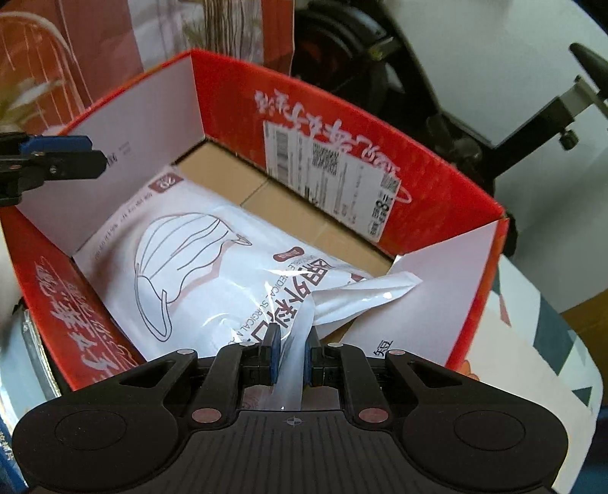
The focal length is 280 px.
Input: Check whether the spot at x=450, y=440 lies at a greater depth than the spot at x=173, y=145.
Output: No.
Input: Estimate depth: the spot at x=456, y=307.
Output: About 0.133 metres.
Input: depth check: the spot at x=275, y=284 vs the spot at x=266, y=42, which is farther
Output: The more distant is the spot at x=266, y=42.
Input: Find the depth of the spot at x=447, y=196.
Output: Its depth is about 0.168 metres.
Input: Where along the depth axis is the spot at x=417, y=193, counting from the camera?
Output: Somewhere near 0.183 metres.
